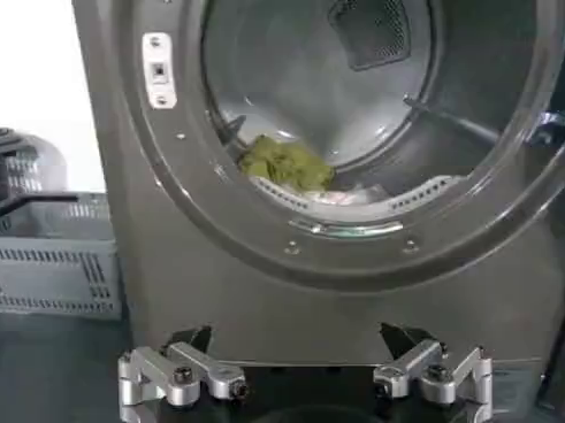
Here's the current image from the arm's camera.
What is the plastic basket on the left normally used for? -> Holding or carrying laundry
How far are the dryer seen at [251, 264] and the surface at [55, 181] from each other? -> Measured in 3D, the distance from the dryer seen at [251, 264] to the surface at [55, 181] is 4.3 inches.
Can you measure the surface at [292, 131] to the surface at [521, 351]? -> The actual distance between the surface at [292, 131] and the surface at [521, 351] is close to 3.2 inches.
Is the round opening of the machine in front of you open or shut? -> It is open, so the inside of the drum can be seen.
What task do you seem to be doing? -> Loading or unloading laundry
